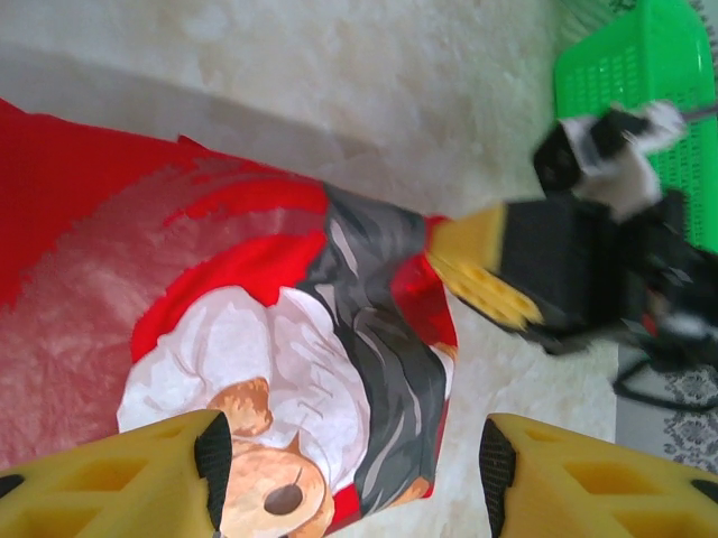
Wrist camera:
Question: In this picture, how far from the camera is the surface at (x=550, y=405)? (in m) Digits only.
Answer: 0.462

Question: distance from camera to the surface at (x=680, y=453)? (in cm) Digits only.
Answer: 59.6

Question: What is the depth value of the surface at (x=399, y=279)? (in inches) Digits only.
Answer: 9.4

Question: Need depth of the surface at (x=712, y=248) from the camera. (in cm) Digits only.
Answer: 54.4

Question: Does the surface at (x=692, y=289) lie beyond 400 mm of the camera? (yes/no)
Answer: No

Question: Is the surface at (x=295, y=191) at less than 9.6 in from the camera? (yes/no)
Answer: Yes

